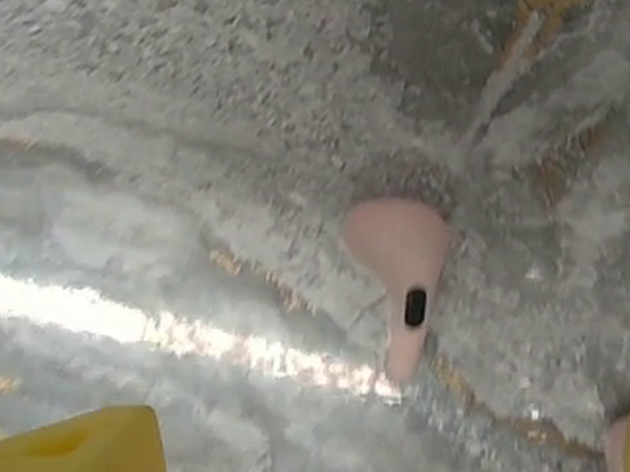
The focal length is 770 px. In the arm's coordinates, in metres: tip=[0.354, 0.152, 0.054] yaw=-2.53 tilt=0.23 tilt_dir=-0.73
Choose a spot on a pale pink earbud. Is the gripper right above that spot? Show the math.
Pale pink earbud: at (398, 253)
Going straight down, the gripper lands at: (401, 336)
Offset right in the picture ≈ 0.000 m
Offset up in the picture ≈ 0.014 m
Picture right, in the arm's axes = (cos(yaw), sin(yaw)) = (cos(-2.53), sin(-2.53)) = (-0.819, -0.574)
Picture up, in the arm's axes = (-sin(yaw), cos(yaw)) = (0.574, -0.819)
Move = offset right * picture right + offset up * picture up = 0.000 * (-0.819, -0.574) + 0.014 * (0.574, -0.819) = (0.008, -0.011) m
Target = tip + move = (0.354, 0.152) + (0.008, -0.011) = (0.362, 0.141) m
Distance to move = sqrt(0.008^2 + (-0.011)^2) = 0.014 m
Lined up (within 0.02 m)? 0.014 < 0.02, so yes
